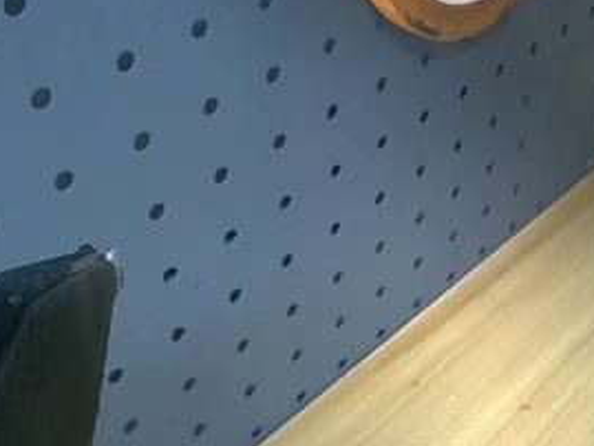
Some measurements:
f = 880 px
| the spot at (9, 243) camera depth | 23.1 cm |
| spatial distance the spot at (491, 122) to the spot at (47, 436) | 31.5 cm |
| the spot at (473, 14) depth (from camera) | 30.8 cm |
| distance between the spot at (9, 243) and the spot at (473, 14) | 17.8 cm |
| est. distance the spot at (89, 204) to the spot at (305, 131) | 8.2 cm |
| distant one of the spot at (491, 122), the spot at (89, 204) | The spot at (491, 122) |
